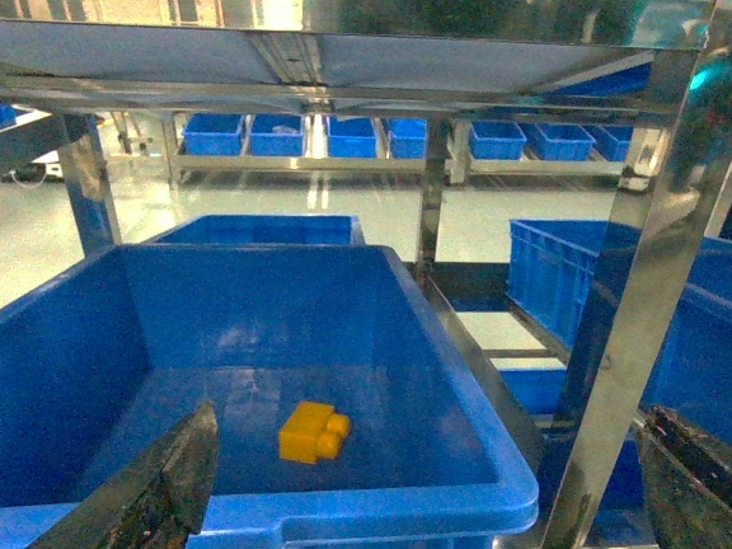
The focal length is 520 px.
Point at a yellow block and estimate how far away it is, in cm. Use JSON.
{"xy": [314, 431], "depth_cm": 50.7}
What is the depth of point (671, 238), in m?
0.29
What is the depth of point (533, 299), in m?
1.00
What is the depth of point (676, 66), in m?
0.26
